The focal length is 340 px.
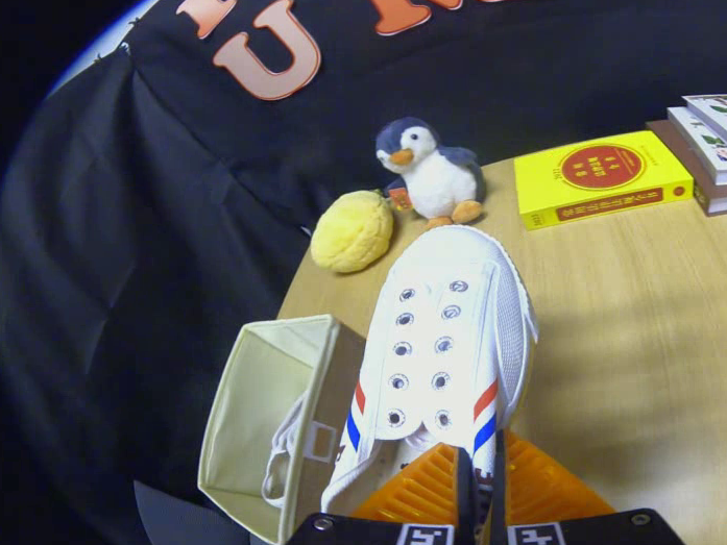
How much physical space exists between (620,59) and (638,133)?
7.44 inches

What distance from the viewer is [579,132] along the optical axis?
0.562 meters

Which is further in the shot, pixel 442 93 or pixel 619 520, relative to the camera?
pixel 442 93

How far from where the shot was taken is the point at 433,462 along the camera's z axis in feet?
0.348

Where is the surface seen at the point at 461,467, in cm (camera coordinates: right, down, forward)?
(2.9, 7.9, 9.9)

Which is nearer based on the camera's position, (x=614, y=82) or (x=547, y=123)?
(x=614, y=82)

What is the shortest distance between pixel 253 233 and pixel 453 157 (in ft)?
2.603

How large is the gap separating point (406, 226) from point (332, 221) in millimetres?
149

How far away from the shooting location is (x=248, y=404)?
420mm

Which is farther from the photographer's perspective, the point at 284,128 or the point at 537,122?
the point at 284,128

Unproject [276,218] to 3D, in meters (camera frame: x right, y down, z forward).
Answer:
(-0.309, -0.211, 1.153)

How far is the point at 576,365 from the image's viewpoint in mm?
293

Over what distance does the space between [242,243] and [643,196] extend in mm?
1080

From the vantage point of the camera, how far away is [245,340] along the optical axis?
0.454m

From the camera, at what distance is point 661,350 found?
0.775 ft

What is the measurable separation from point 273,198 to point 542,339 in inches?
38.91

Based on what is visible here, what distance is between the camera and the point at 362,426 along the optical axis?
139 mm

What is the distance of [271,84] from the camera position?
759 millimetres

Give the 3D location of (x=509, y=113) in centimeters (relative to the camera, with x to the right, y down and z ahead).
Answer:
(27.3, -39.5, 60.3)

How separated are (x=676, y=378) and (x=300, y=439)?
351 mm

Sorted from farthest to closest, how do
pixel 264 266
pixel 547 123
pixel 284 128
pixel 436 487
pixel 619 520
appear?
pixel 264 266 → pixel 284 128 → pixel 547 123 → pixel 436 487 → pixel 619 520

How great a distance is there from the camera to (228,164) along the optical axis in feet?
3.446

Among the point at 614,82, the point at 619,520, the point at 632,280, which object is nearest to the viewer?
the point at 619,520
